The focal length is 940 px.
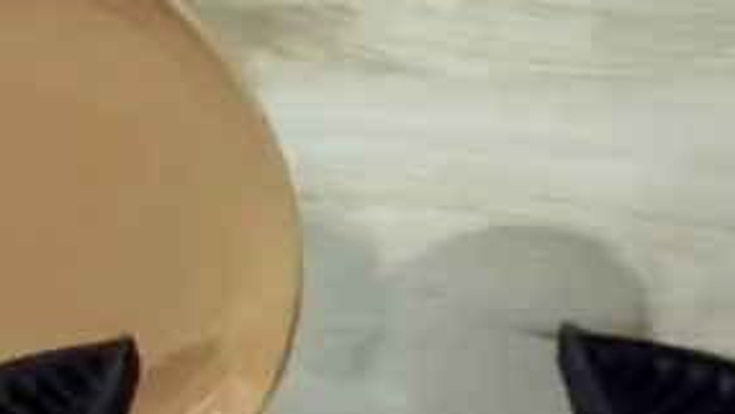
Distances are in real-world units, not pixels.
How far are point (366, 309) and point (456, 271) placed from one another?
55 millimetres

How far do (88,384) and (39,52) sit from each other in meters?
0.12

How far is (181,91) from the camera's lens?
0.813 feet

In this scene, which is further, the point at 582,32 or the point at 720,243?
the point at 582,32

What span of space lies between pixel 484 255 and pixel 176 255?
0.25 metres

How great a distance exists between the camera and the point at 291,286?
244mm

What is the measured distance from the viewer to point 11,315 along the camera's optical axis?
0.28 m

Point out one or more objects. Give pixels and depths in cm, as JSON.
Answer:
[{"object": "plate", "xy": [19, 201], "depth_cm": 27.3}]

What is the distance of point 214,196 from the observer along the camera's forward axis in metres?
0.25

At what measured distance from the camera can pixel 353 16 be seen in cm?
59.4

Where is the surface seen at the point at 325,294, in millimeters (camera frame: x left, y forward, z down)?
(24, 526, 49)

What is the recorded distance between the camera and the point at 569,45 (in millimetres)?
511

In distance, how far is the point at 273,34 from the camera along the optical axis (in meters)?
0.62

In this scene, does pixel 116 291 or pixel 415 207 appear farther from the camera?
pixel 415 207

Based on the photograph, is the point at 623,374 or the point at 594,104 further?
the point at 594,104

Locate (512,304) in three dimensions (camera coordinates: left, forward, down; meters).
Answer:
(-0.072, 0.470, 0.049)

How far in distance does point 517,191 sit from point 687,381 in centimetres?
33.6

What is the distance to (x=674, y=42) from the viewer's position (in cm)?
48.2
